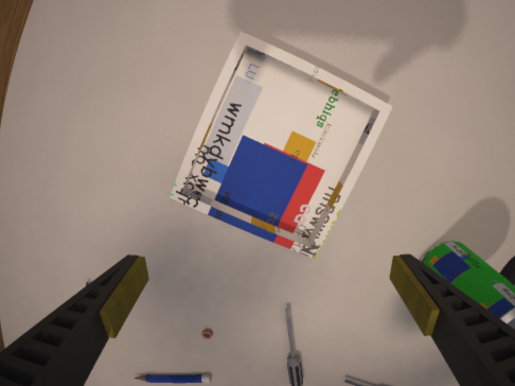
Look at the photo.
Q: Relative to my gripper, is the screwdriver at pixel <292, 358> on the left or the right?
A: right
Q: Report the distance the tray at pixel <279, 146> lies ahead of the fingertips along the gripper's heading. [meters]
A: 0.160 meters
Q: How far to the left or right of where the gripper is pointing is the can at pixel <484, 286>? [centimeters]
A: right: 15.9 centimeters
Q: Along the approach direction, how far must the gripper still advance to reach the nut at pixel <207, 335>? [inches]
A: 6.2 inches
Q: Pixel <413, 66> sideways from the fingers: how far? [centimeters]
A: right: 12.0 centimeters
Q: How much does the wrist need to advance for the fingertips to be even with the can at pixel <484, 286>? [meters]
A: 0.079 meters
